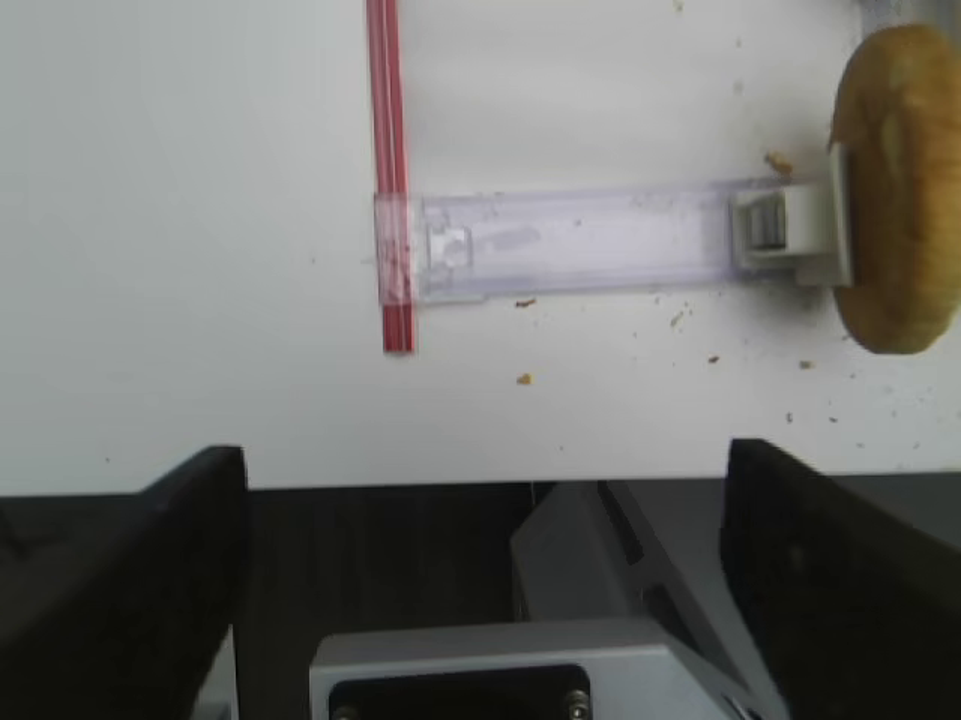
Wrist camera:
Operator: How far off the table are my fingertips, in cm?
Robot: 13.7 centimetres
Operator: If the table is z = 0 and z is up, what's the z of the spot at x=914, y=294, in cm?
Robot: 7.9 centimetres
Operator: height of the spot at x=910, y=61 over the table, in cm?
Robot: 7.9 centimetres
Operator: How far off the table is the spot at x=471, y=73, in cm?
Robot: 0.0 centimetres
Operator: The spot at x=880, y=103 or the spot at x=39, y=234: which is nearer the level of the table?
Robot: the spot at x=39, y=234
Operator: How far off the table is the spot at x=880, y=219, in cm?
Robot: 6.8 centimetres
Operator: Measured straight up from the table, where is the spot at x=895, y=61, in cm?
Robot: 7.5 centimetres
